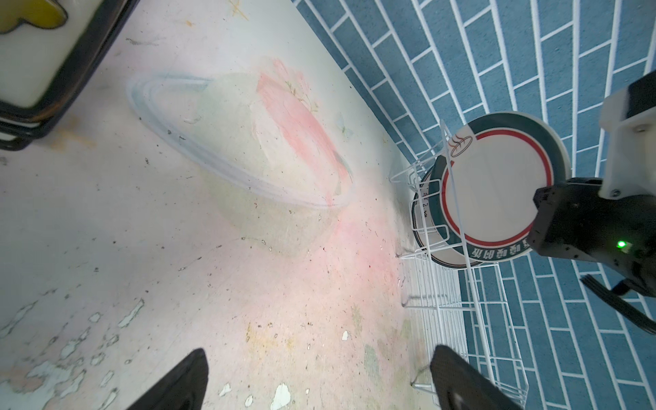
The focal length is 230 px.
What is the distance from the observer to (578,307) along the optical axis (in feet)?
1.807

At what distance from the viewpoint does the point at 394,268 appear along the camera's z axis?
0.397 m

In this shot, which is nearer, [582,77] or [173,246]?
[173,246]

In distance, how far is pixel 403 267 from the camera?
0.421 metres

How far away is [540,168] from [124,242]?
0.444 metres

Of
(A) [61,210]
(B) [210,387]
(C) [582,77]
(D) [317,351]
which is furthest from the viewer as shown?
(C) [582,77]

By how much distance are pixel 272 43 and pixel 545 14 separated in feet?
1.262

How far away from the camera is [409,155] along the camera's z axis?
58.0 centimetres

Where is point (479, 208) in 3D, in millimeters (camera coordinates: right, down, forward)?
(241, -16, 347)

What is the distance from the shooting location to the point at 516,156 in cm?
31.5

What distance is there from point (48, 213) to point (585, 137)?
0.788m

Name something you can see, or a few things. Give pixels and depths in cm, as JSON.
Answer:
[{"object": "round plate", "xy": [497, 188], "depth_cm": 33.2}]

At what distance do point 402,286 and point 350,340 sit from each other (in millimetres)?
170

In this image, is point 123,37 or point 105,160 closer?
point 105,160

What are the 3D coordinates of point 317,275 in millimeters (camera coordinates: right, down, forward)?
(-4, 59, 258)

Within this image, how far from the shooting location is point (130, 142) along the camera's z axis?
0.155 m

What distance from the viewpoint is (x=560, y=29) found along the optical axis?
1.103 feet

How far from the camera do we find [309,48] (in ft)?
1.115
